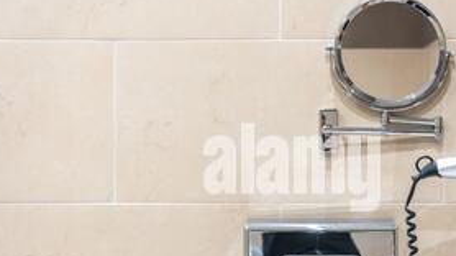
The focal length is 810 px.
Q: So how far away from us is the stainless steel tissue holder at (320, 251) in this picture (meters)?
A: 1.424
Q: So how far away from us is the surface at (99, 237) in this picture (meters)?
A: 1.479
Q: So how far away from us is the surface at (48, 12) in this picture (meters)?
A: 1.471
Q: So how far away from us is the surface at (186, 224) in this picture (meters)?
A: 1.479
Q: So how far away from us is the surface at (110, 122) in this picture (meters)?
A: 1.476
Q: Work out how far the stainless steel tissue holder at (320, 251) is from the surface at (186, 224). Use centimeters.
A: 25.4
